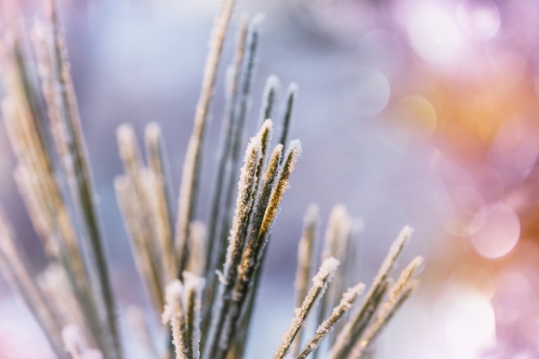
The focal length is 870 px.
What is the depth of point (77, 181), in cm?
11.7
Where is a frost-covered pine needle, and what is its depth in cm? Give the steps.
Location: (224, 147)
Edge pixels: (208, 276), (244, 15)
Size in the image = √((244 − 208)² + (276 − 15)²) = 263 px
Real size ≈ 3.5 cm
Depth = focal length × real size / size in the image = 870 × 3.5 / 263 = 11.6 cm
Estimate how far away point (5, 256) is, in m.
0.12
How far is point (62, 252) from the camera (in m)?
0.12
